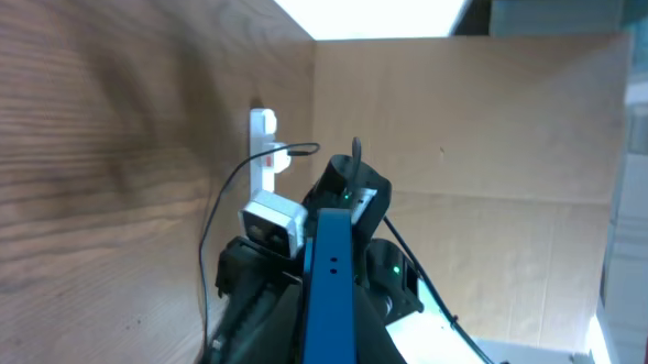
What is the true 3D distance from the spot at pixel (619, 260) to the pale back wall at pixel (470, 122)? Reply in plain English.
The spot at pixel (619, 260) and the pale back wall at pixel (470, 122) sit about 2.776 meters from each other.

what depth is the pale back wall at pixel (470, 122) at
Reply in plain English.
In this image, the depth of the pale back wall at pixel (470, 122) is roughly 0.913 meters.

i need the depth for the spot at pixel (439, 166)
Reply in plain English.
Seen from the camera, the spot at pixel (439, 166) lies at a depth of 0.948 meters.

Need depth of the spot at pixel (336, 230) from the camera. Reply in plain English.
In this image, the depth of the spot at pixel (336, 230) is roughly 0.097 meters.

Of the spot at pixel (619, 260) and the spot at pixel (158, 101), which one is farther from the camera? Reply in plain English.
Comparing the spot at pixel (619, 260) and the spot at pixel (158, 101), the more distant object is the spot at pixel (619, 260).

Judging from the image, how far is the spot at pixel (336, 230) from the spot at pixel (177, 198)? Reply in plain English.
The real-world distance between the spot at pixel (336, 230) and the spot at pixel (177, 198) is approximately 0.370 meters.

